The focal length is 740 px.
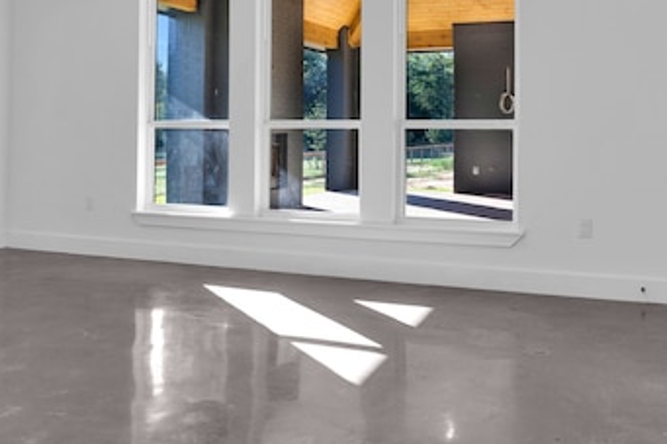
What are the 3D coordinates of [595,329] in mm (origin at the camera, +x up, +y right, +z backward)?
(-570, 1399, -4167)

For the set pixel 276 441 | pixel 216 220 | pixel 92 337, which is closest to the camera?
pixel 276 441

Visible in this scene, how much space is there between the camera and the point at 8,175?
259 inches

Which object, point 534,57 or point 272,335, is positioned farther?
point 534,57

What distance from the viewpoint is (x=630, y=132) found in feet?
15.9

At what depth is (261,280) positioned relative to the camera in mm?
5321

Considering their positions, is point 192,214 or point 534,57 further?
point 192,214

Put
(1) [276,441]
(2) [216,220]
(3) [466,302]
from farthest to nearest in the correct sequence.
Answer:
(2) [216,220] > (3) [466,302] > (1) [276,441]

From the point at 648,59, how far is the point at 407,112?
1597mm

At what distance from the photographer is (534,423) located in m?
2.80

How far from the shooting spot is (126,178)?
20.3 feet

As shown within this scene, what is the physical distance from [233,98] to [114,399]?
133 inches

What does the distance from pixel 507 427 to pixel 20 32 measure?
5.66 m

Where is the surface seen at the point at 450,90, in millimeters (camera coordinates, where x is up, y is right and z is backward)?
(944, 833, -5327)

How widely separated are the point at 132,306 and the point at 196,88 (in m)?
2.35

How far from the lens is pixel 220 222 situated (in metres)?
5.87

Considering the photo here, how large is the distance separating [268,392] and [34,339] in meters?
1.41

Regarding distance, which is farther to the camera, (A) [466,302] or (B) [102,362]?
(A) [466,302]

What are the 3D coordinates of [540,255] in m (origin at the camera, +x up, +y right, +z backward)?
(-0.21, 1.37, -5.09)

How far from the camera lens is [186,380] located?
3119mm

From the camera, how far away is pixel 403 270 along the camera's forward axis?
17.7 ft

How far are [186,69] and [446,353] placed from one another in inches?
144

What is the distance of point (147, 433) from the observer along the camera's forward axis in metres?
2.55
